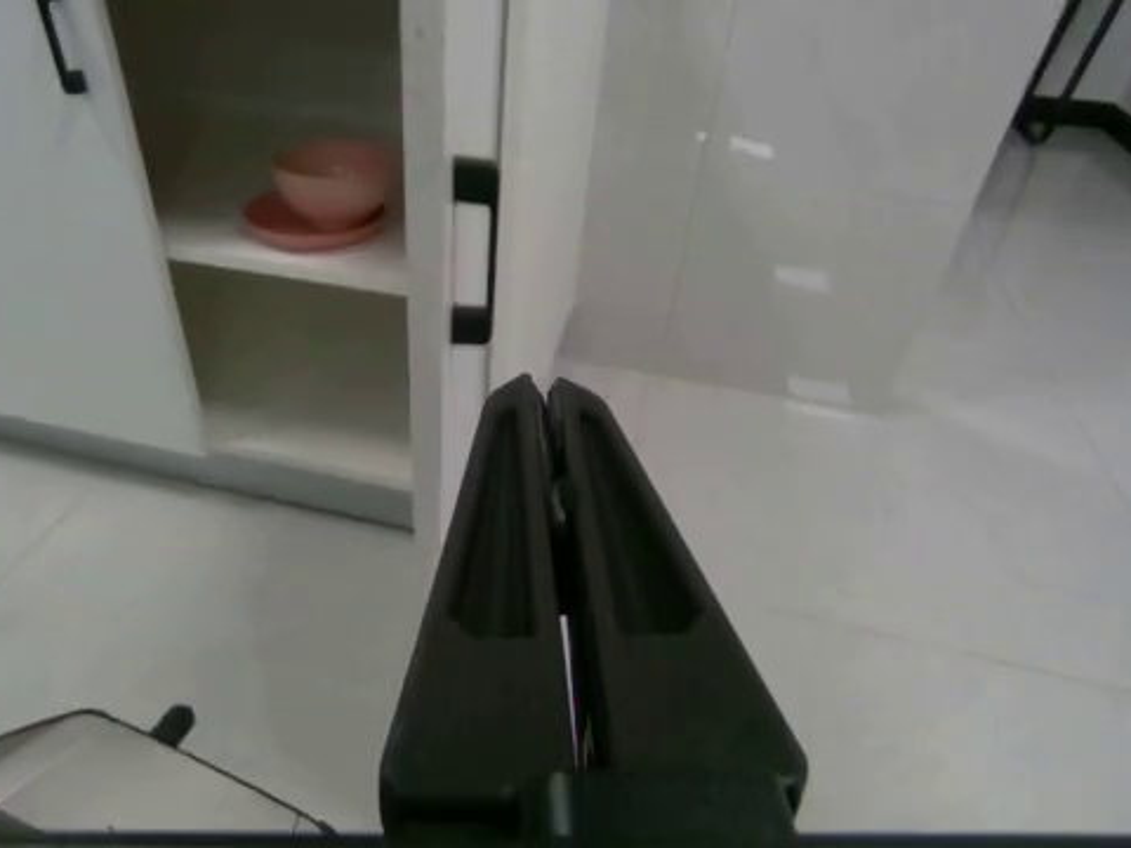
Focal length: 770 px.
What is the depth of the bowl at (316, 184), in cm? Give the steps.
Actual size ≈ 12.5 cm
Edges: (276, 184), (387, 184)
Apparent size = 387 − 276 = 111 px
Depth = focal length × actual size ÷ apparent size = 770 × 12.5 ÷ 111 = 86.7 cm
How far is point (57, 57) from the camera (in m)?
0.709
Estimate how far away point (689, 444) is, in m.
1.273
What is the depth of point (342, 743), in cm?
84.1
